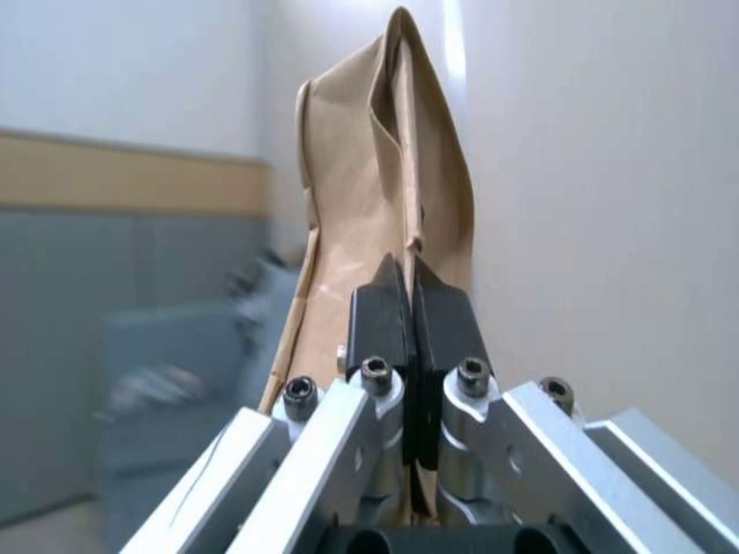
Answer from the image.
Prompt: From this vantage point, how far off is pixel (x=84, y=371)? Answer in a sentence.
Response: I'd estimate 156 centimeters.

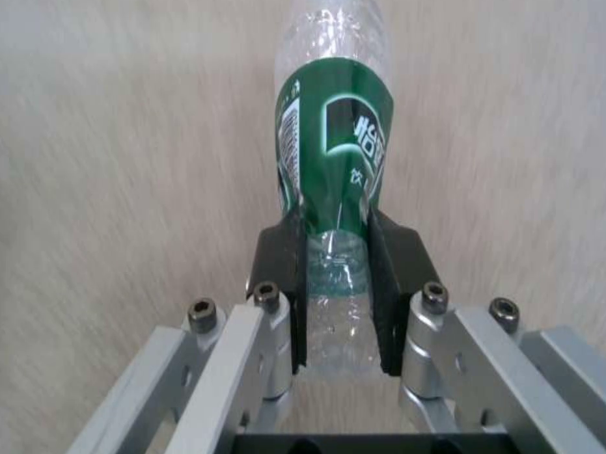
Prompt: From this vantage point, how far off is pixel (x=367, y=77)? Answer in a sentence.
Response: I'd estimate 13 centimeters.

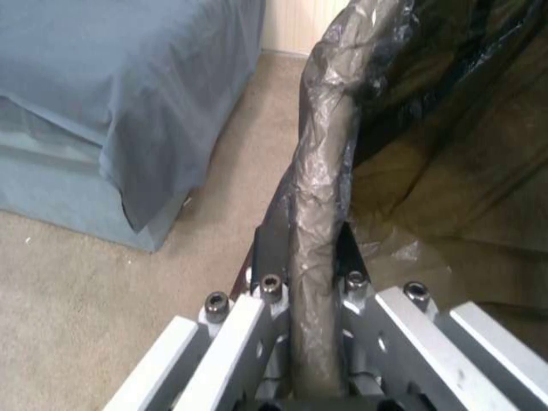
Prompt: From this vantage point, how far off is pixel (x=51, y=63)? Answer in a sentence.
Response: I'd estimate 35 centimeters.

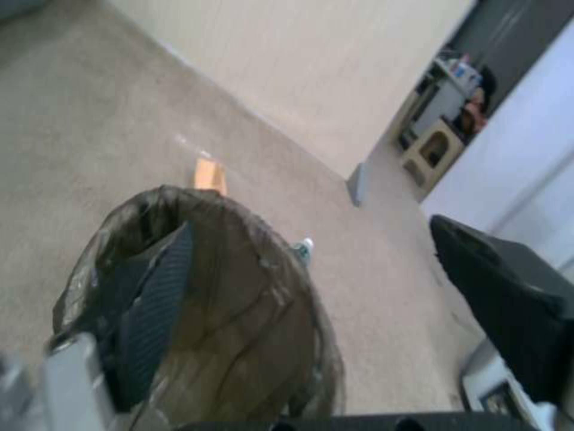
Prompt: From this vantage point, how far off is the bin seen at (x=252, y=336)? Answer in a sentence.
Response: I'd estimate 39 centimeters.

